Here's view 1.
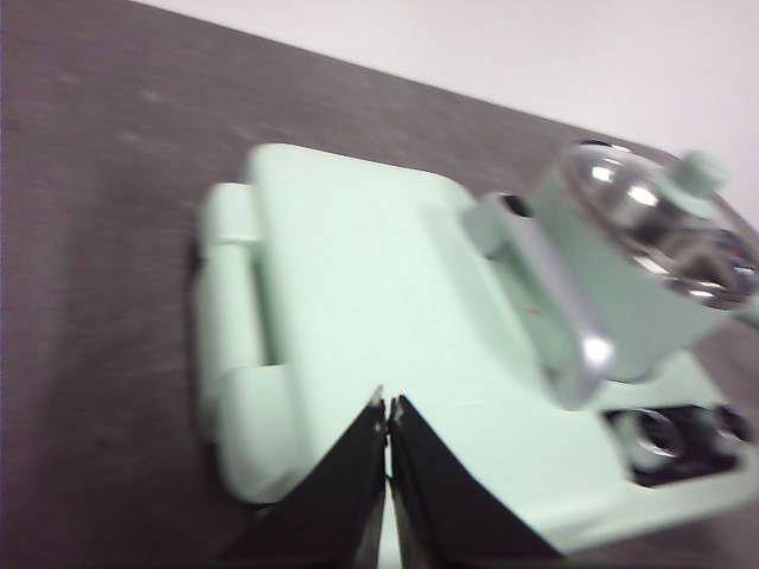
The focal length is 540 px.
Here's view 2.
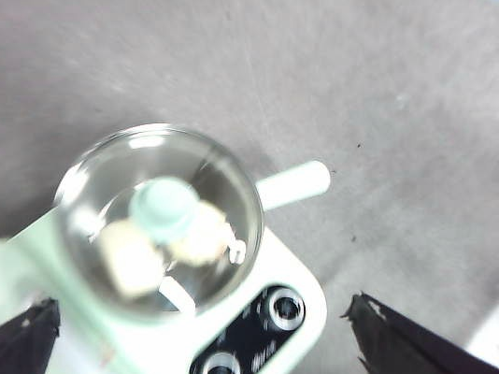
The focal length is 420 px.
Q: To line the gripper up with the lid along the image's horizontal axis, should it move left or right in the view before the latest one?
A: Right.
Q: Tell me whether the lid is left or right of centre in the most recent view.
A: Left.
